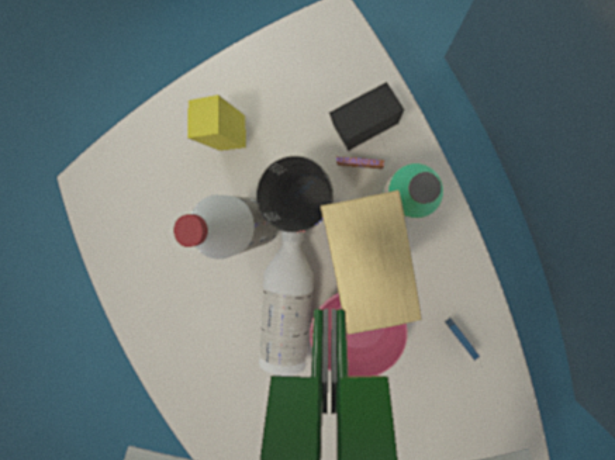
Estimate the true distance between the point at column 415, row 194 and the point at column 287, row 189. 227 millimetres
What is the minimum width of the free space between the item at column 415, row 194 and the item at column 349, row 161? 17 millimetres
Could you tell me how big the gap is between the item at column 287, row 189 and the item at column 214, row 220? 5 millimetres
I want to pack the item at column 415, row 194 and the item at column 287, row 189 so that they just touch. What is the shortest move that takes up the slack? 62 millimetres
